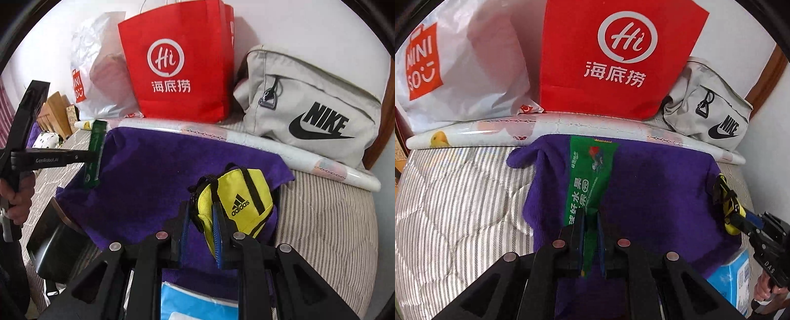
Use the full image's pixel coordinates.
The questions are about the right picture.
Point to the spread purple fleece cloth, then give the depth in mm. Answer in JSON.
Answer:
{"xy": [657, 187], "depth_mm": 222}

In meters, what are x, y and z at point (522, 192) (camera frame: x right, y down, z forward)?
(-0.085, 0.039, 0.177)

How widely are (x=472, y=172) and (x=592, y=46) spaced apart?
237 mm

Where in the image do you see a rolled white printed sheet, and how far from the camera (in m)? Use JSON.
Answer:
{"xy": [489, 132], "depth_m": 0.174}

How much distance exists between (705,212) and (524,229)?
0.950ft

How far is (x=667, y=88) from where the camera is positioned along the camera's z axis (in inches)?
9.56

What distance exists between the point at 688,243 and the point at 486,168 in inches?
12.21

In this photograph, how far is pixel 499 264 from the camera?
0.05 m

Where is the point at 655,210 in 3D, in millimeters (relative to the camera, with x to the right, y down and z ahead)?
(90, 69, 201)

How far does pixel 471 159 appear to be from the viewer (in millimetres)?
181

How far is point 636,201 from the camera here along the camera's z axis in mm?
201

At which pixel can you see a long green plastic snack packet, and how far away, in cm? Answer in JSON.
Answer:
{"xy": [589, 174], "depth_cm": 10.6}

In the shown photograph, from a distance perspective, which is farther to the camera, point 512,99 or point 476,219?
point 512,99

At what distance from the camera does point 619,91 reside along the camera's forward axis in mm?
243

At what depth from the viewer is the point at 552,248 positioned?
6.8 centimetres

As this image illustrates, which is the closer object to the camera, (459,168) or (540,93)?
(459,168)

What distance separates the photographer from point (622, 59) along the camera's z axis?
0.19 m

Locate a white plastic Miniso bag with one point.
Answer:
(464, 58)

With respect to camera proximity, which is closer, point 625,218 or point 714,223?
point 625,218

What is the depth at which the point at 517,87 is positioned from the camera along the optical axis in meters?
0.20

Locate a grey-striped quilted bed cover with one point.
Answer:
(451, 200)

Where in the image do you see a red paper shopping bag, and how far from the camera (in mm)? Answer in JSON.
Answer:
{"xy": [618, 53], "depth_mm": 187}

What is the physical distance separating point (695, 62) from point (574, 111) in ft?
0.87
